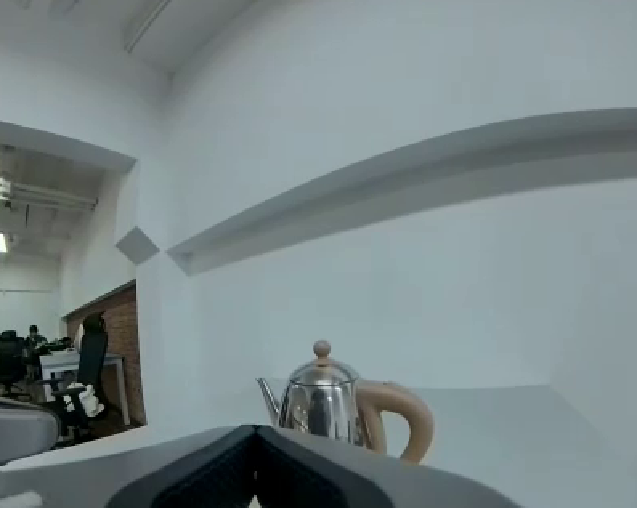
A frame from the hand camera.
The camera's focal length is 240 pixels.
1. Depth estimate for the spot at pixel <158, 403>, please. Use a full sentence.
From the viewpoint of this photo, the spot at pixel <158, 403> is 40.6in away.
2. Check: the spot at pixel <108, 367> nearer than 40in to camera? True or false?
false
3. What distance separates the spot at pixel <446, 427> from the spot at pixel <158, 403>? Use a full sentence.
The spot at pixel <446, 427> and the spot at pixel <158, 403> sit about 57.4in from each other.
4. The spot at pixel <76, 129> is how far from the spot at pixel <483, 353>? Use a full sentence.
Going straight from the spot at pixel <483, 353> to the spot at pixel <76, 129> covers 85.8in.
